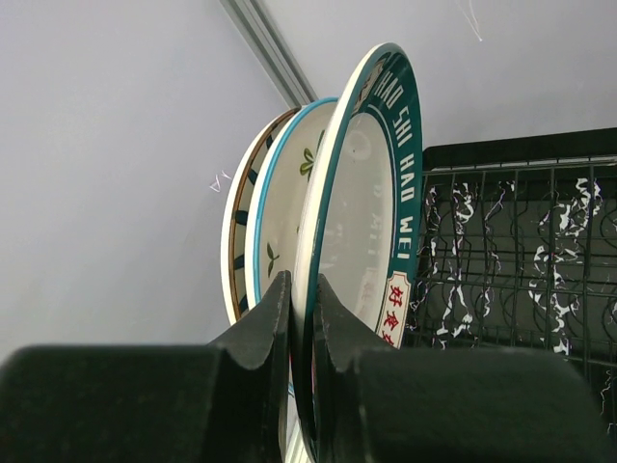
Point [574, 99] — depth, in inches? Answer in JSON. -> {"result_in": 16.9}
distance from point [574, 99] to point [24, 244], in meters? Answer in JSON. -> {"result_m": 0.562}
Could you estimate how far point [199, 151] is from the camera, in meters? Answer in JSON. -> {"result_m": 0.397}
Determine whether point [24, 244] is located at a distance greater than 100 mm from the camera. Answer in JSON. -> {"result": true}
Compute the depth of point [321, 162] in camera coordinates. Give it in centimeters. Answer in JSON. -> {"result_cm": 12.0}
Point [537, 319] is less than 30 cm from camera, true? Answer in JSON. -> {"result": false}
